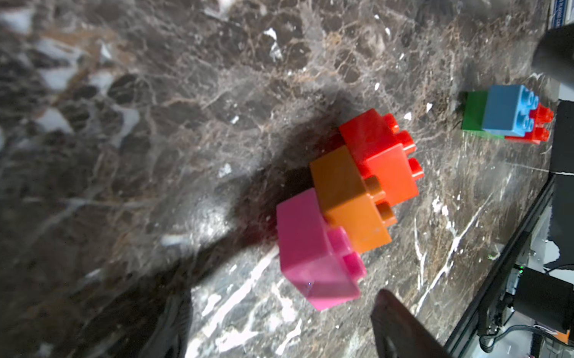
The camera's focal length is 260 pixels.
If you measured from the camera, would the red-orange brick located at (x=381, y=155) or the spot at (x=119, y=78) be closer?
The spot at (x=119, y=78) sits closer.
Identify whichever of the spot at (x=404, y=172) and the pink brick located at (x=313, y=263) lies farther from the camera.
The spot at (x=404, y=172) is further away.
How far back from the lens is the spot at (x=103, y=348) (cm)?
I'd say 8.5 centimetres.
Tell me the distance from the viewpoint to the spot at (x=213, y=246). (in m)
About 0.102 metres from the camera.
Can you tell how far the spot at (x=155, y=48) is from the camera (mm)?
The camera is 75 millimetres from the spot at (x=155, y=48).
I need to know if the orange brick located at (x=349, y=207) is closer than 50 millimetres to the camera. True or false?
false
